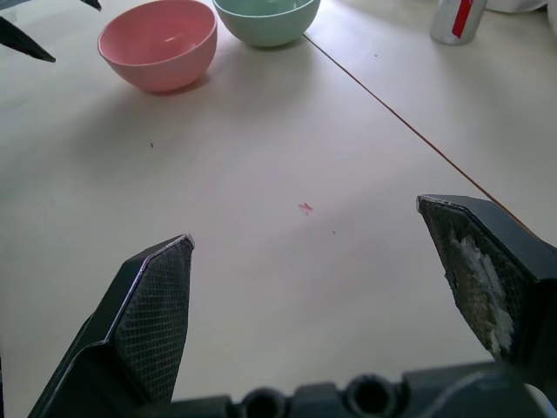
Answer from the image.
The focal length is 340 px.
Find the distance between the spot at (289,44) and the camera. A rough figure will do.
=> Roughly 425 mm from the viewpoint.
How far does the spot at (414,148) lie from the point of view of this shot? A rough figure will do.
=> Roughly 307 mm from the viewpoint.
The spot at (67,163) — depth? A rough figure will do.
=> 347 mm.
The spot at (470,180) is further than the spot at (184,268) by how much? A rough figure will do.
=> Approximately 188 mm.
Is the spot at (457,210) at less than 51 mm from the camera?
=> no
